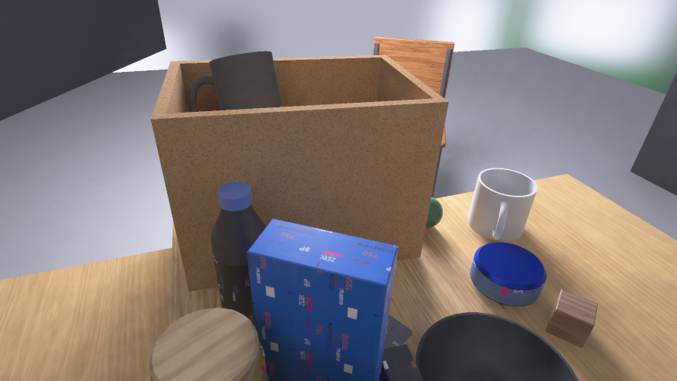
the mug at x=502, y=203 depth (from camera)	22 inches.
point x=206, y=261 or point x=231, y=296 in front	Point x=231, y=296.
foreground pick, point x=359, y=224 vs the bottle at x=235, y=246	The bottle at x=235, y=246.
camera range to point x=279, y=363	12 inches.
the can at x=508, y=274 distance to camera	19 inches.
